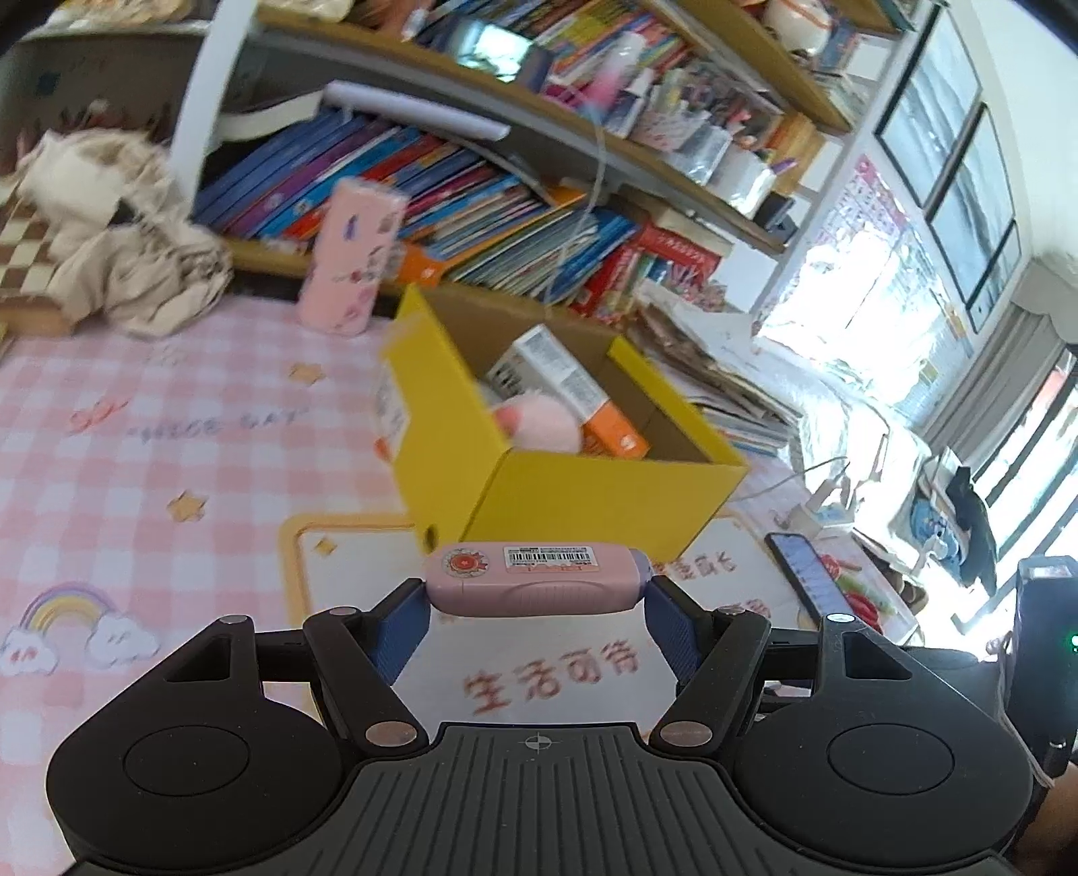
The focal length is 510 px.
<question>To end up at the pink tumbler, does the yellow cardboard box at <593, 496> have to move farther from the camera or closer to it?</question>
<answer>Farther</answer>
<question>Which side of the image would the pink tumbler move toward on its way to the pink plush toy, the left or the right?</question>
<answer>Right</answer>
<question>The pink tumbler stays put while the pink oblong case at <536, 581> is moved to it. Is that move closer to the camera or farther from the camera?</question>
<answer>Farther</answer>
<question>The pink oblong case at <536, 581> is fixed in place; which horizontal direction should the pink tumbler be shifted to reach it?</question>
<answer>Right</answer>
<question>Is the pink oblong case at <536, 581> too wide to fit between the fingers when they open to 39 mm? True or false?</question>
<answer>False</answer>
